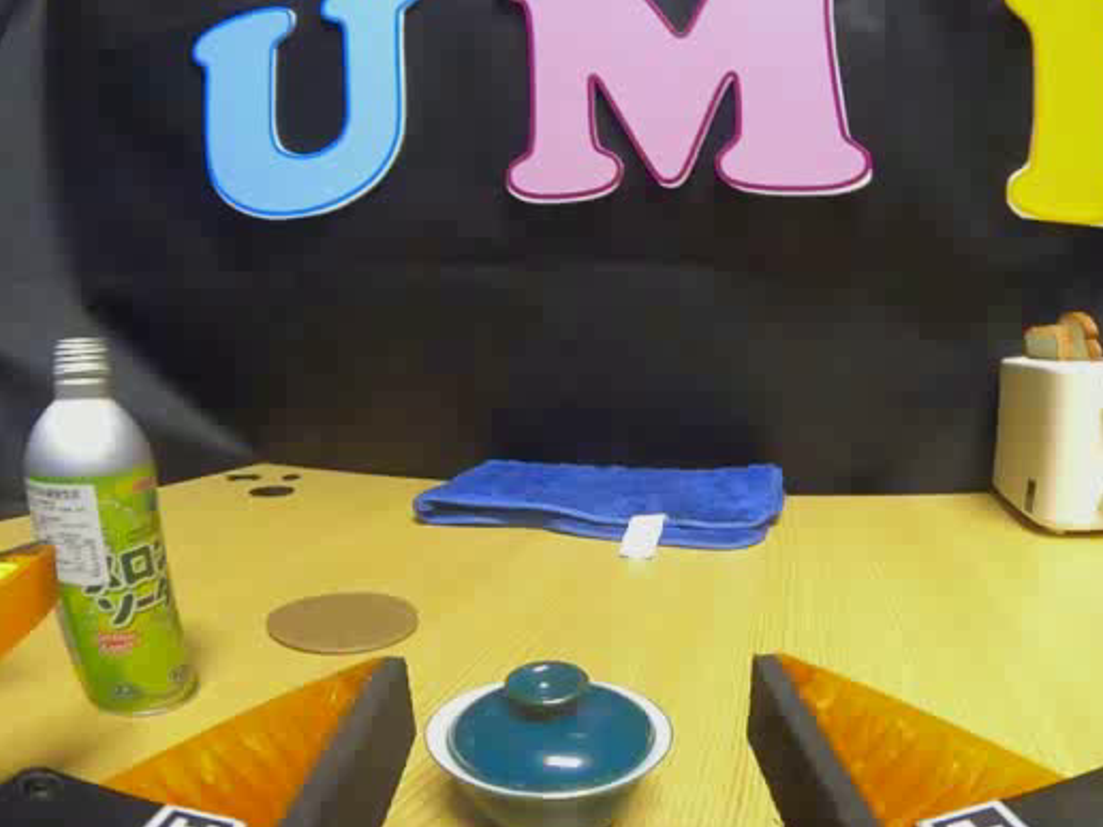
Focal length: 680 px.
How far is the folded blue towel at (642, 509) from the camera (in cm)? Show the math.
Actual size ≈ 36.5 cm
Edge pixels: (413, 505), (781, 512)
Apparent size = sqrt((781 - 413)^2 + (512 - 505)^2) = 368 px
Distance from the camera = focal length * actual size / apparent size = 680 * 36.5 / 368 = 67.4 cm
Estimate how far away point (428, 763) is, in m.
0.233
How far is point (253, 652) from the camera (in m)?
0.332
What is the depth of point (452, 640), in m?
0.377
